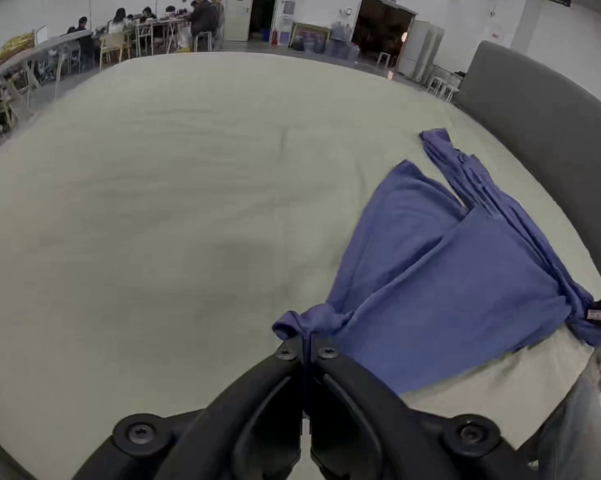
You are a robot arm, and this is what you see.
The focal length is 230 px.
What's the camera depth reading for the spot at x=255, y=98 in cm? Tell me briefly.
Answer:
From the viewpoint of this photo, the spot at x=255, y=98 is 45.8 cm away.
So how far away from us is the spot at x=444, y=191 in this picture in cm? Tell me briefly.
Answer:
The spot at x=444, y=191 lies at roughly 33.2 cm from the camera.
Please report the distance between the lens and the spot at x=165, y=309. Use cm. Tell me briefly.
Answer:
Relative to the camera, the spot at x=165, y=309 sits at a depth of 16.2 cm.
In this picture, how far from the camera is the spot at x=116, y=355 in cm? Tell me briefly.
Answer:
The spot at x=116, y=355 appears at a camera distance of 12.8 cm.
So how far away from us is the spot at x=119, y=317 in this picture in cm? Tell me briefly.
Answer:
From the viewpoint of this photo, the spot at x=119, y=317 is 14.7 cm away.
